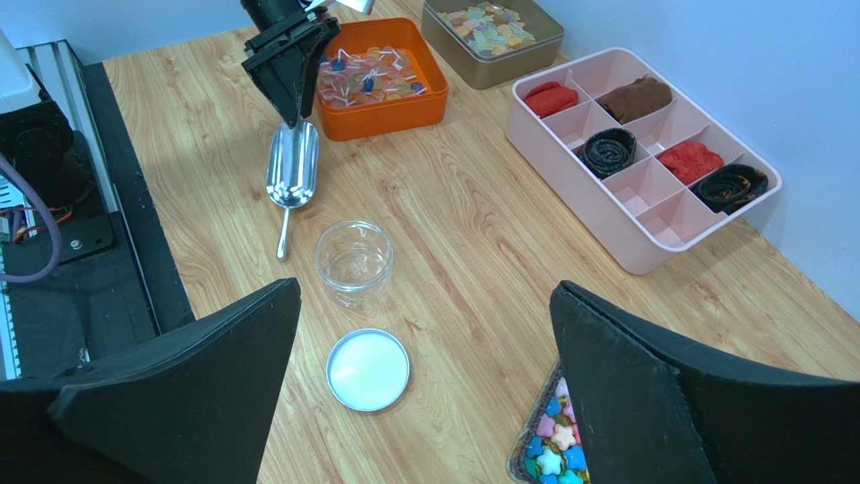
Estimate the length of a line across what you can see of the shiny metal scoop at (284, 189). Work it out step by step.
Real span ≈ 5.4 cm
Opposite edges: (267, 188), (313, 192)
Span in pixels = √((313 - 267)² + (192 - 188)²) = 46 px
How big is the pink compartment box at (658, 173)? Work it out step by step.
Real span ≈ 30.6 cm
Opposite edges: (561, 65), (711, 233)
Span in pixels = √((711 - 561)² + (233 - 65)²) = 225 px
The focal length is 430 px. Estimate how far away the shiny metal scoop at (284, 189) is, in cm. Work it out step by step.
Distance = focal length × real span / span in pixels = 430 × 5.4 / 46 = 50.5 cm
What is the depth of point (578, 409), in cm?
12.3
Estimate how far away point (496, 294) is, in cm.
51.9
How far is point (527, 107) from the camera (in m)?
0.609
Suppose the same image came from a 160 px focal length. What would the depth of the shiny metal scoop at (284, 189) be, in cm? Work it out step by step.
Distance = focal length × real span / span in pixels = 160 × 5.4 / 46 = 18.8 cm
